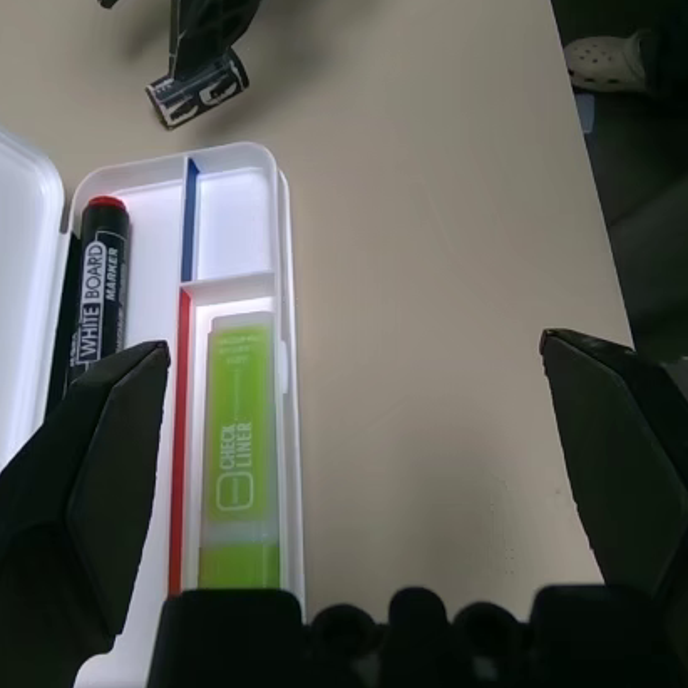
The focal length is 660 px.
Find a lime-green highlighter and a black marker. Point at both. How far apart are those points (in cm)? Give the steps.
Lime-green highlighter: pixel (241, 526), depth ~ 20.2 cm
Black marker: pixel (104, 228), depth ~ 25.2 cm
Gap in the image plane ~ 11.5 cm
Depth gap = 25.2 - 20.2 = 5.0 cm
Total distance = sqrt(gap in the image plane**2 + depth gap**2) = sqrt(11.5**2 + 5.0**2) = 12.5 cm
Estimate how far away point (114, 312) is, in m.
0.239
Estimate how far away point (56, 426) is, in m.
0.094
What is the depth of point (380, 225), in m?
0.250
